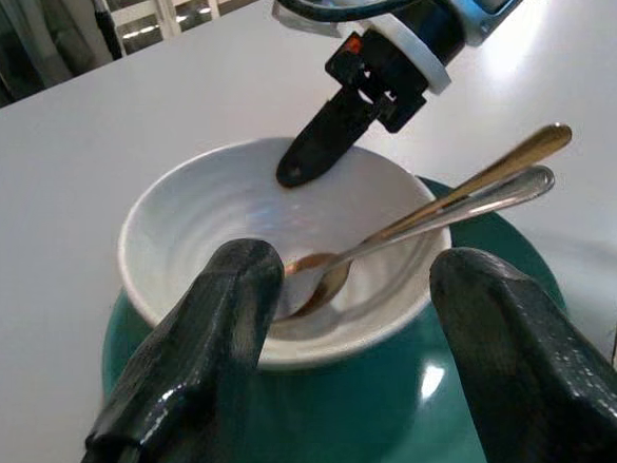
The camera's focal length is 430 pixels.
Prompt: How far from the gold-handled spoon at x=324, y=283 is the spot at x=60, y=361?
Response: around 14.8 centimetres

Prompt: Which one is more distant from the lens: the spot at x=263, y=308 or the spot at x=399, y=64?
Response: the spot at x=399, y=64

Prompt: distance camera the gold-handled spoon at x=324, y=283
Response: around 23.0 centimetres

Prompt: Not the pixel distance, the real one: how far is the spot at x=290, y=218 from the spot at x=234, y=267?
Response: around 18.3 centimetres

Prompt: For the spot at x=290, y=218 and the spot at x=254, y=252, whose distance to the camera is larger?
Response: the spot at x=290, y=218

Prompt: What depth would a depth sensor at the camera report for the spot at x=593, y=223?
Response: around 28.1 centimetres

